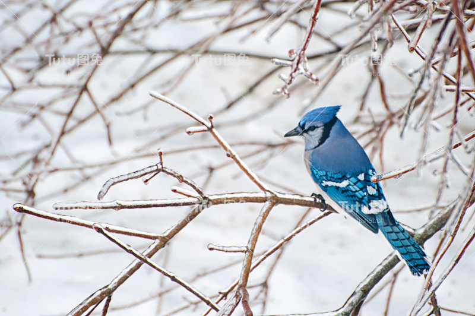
The z-distance from the camera to the point at (424, 265) is 61 centimeters.
The blue jay appears at a camera distance of 70 centimeters.
The camera is separated from the point at (356, 190) by 69 centimeters.
The point at (336, 173) sits 72 centimeters from the camera.
